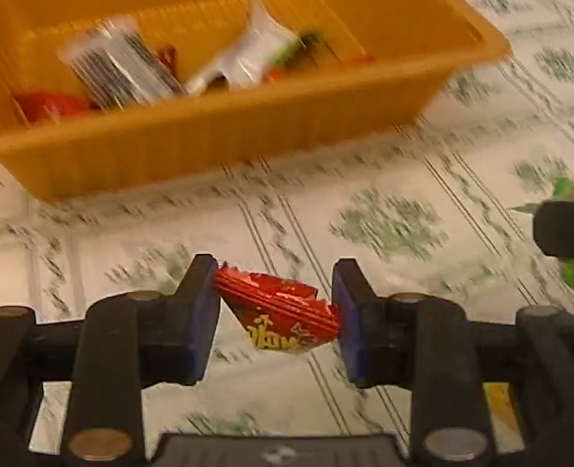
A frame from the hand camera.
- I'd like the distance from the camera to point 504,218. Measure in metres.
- Somewhere near 0.29 metres.
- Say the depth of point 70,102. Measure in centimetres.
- I'd say 28 centimetres.
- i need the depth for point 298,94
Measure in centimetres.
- 25 centimetres from the camera.
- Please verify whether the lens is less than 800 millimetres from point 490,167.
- Yes
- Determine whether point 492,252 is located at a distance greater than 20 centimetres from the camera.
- Yes
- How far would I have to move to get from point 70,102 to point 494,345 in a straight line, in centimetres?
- I'd say 25 centimetres.
